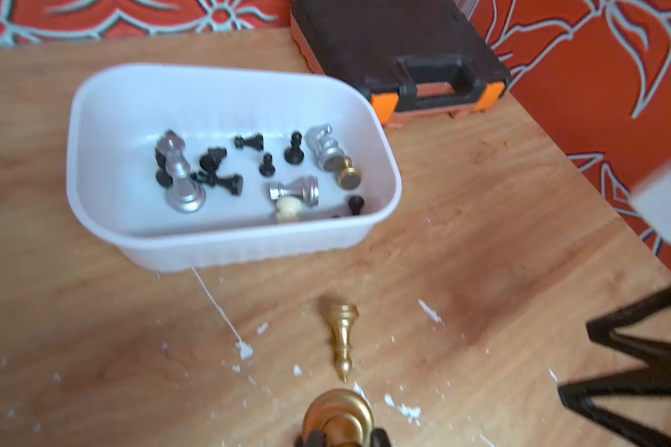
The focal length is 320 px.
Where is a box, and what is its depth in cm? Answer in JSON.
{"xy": [232, 247], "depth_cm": 24.1}
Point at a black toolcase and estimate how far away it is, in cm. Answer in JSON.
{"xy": [379, 37], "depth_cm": 39.3}
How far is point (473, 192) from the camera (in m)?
0.407
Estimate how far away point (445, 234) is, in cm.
36.3
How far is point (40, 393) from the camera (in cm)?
20.7
